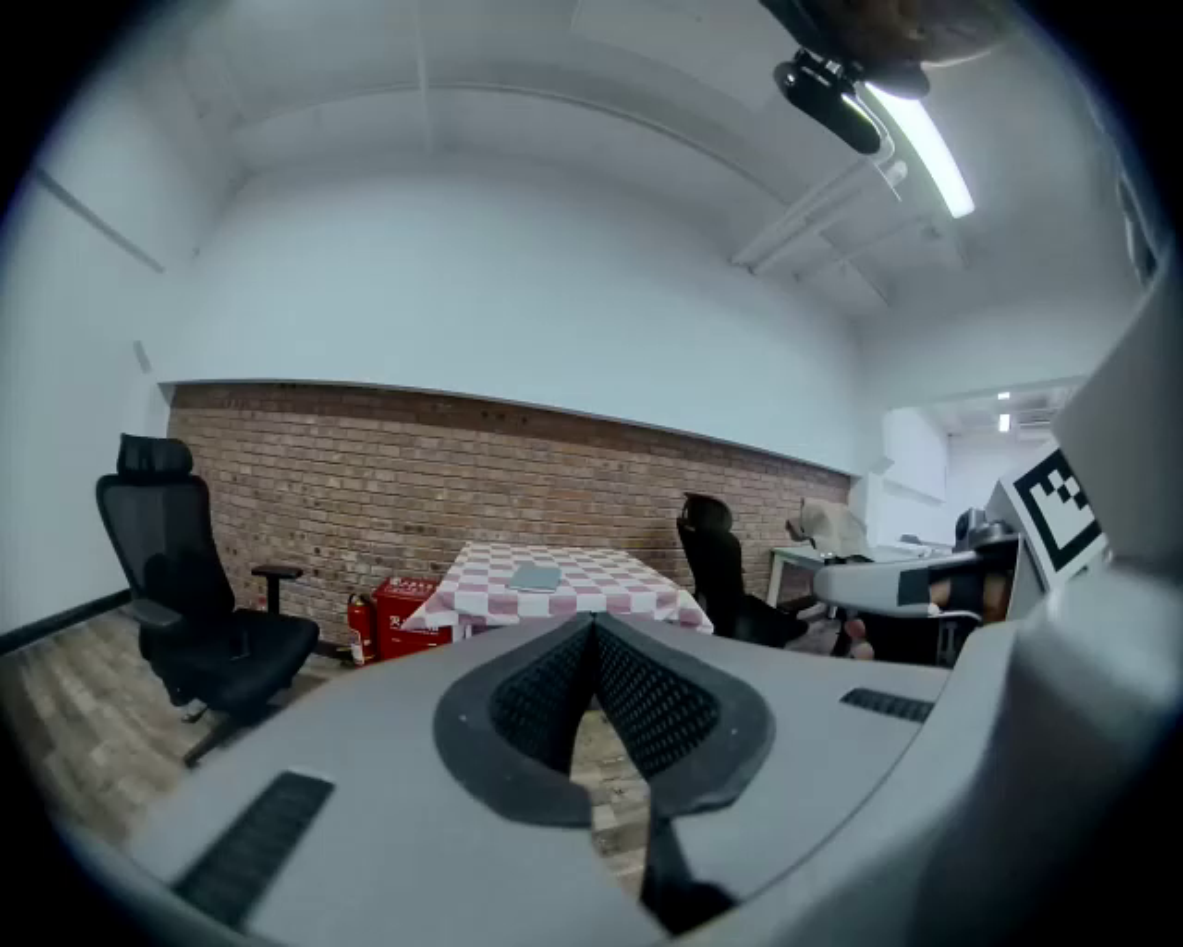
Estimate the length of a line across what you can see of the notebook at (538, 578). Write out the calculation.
Actual size ≈ 16.0 cm
Opposite edges: (511, 578), (559, 578)
Size in the image = 559 - 511 = 48 px
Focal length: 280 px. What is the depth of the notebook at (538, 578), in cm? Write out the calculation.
Distance = focal length · actual size / size in the image = 280 · 16.0 / 48 = 93.3 cm
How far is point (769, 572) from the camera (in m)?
1.840
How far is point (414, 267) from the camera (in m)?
1.040
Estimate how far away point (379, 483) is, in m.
1.138
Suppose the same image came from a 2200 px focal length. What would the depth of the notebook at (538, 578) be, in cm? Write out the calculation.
Distance = focal length · actual size / size in the image = 2200 · 16.0 / 48 = 733.3 cm
